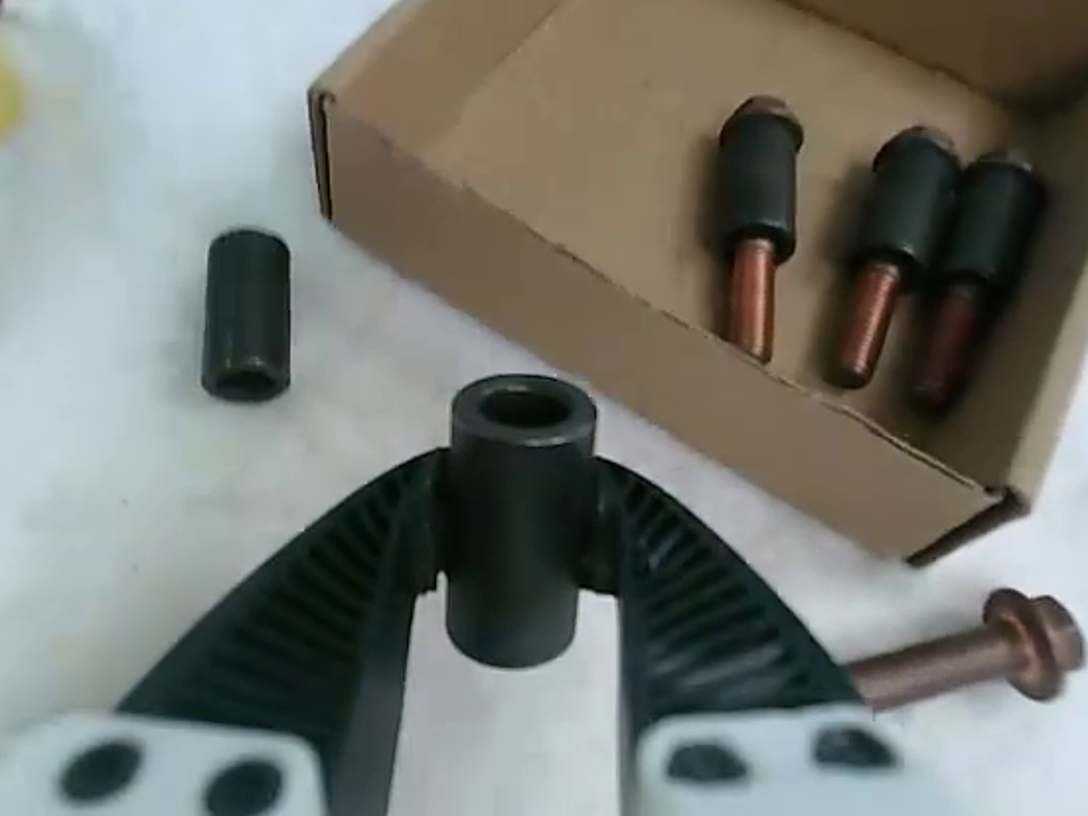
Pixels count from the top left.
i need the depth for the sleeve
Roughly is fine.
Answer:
Depth: 12 centimetres.
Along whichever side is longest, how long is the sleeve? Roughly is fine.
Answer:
It's about 4 centimetres long.
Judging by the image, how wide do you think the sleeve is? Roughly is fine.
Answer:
Approximately 2 centimetres.
